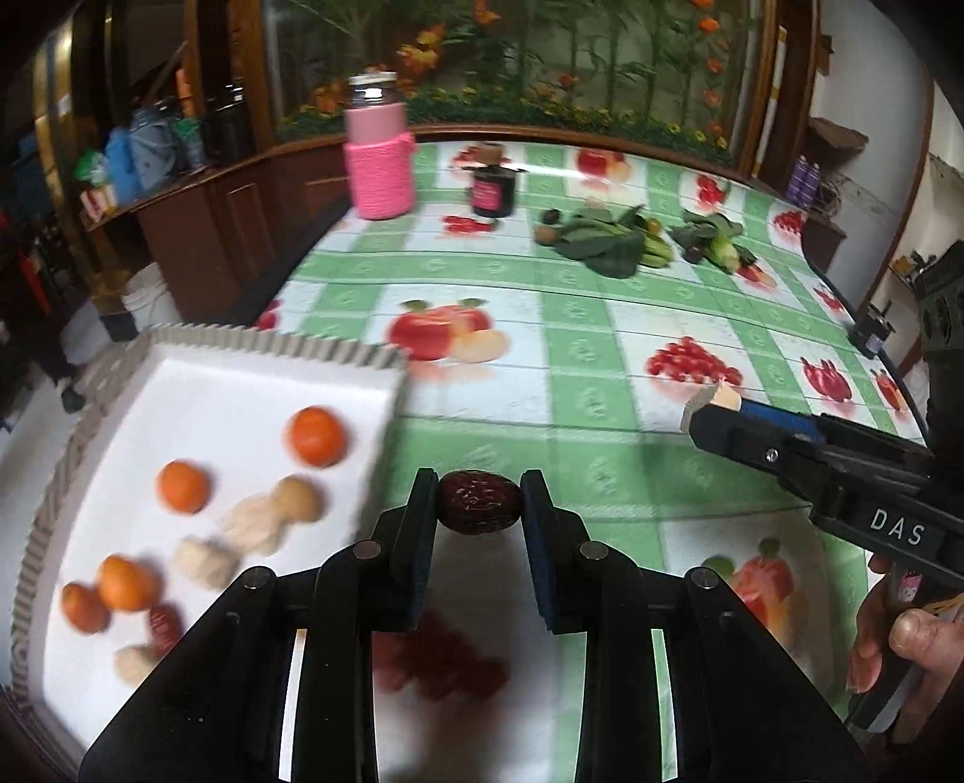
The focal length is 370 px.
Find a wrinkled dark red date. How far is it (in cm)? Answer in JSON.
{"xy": [479, 505], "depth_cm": 10.9}
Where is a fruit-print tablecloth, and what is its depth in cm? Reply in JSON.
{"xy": [579, 312], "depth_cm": 29.5}
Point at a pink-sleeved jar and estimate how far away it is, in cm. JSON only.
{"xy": [380, 168], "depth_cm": 35.6}
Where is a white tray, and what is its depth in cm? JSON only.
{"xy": [241, 409], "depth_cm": 20.5}
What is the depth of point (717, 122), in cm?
90.2
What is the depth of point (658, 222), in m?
0.41
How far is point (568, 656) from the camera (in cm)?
13.4
